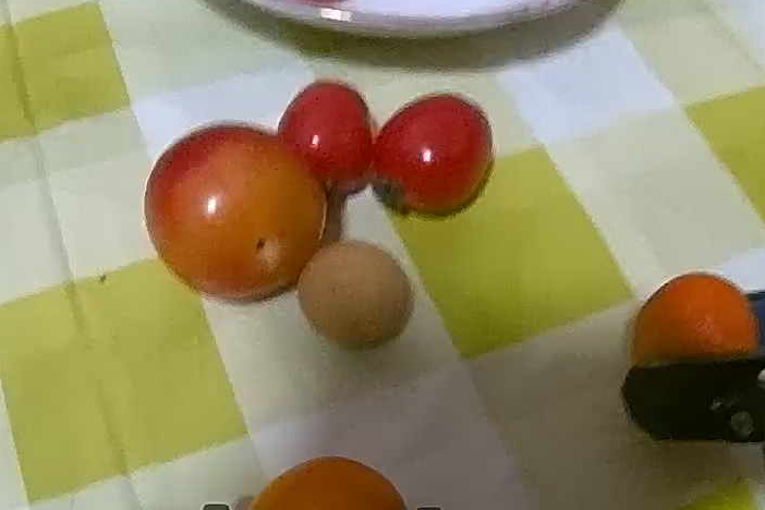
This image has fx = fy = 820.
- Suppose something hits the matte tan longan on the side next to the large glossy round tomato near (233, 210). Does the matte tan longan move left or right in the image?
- Right.
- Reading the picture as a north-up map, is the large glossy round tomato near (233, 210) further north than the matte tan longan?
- Yes.
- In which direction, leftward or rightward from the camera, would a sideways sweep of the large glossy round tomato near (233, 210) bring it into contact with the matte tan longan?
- Rightward.
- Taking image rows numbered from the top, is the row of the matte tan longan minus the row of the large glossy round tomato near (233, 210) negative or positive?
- Positive.
